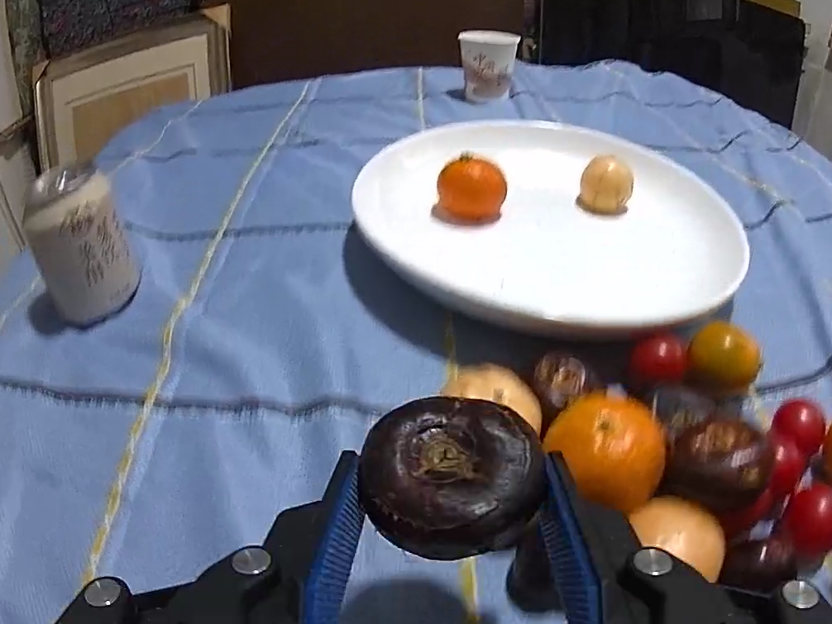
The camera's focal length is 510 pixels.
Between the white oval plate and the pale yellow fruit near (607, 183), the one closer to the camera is the white oval plate.
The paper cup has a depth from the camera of 20.7 inches.
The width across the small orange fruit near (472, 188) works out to 1.8 inches.
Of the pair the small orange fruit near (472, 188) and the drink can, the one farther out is the small orange fruit.
